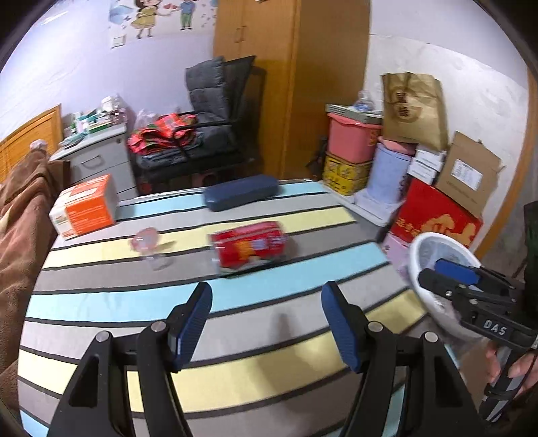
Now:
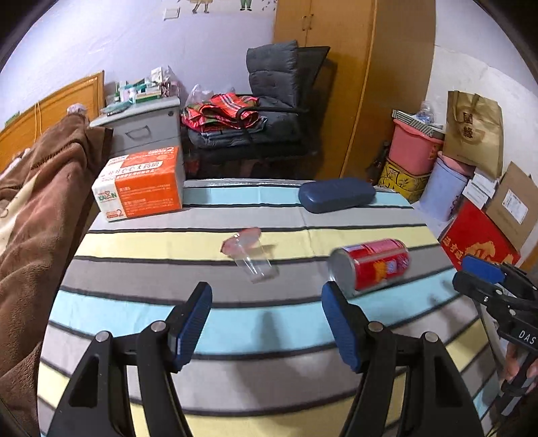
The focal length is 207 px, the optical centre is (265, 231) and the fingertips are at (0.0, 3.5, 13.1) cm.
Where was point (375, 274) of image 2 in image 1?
[239, 251]
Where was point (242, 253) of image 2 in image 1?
[148, 250]
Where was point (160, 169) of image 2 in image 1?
[94, 195]
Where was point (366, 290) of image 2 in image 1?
[242, 267]
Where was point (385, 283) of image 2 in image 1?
[260, 260]
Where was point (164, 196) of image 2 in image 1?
[100, 215]
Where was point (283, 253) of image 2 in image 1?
[181, 246]
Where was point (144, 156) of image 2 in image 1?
[84, 185]
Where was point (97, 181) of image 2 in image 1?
[53, 208]
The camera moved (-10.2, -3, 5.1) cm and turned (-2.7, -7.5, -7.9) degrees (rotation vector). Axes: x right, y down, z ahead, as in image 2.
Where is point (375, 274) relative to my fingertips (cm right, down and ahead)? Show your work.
Same point in image 1: (239, 251)
Lens distortion: too large to triangulate
Depth ≈ 17.1 cm
Right of the camera ≈ 10.2 cm
Down from the camera ≈ 4.0 cm
Offset = (right, down, depth) − fingertips = (10.2, 4.0, 17.1) − (0.0, 3.5, 13.1) = (10.2, 0.5, 4.0) cm
Is that point where the fingertips would close? no
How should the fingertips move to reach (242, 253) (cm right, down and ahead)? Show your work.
Same point in image 1: (148, 250)
Lens distortion: too large to triangulate
Depth ≈ 20.8 cm
Right of the camera = (x − centre x) × depth ÷ focal length = (242 − 265) × 20.8 ÷ 207 = -2.3 cm
Down from the camera = (y − centre y) × depth ÷ focal length = (253 − 231) × 20.8 ÷ 207 = 2.2 cm
Offset = (right, down, depth) − fingertips = (-2.3, 2.2, 20.8) − (0.0, 3.5, 13.1) = (-2.3, -1.3, 7.7) cm
Is that point where the fingertips would close? no
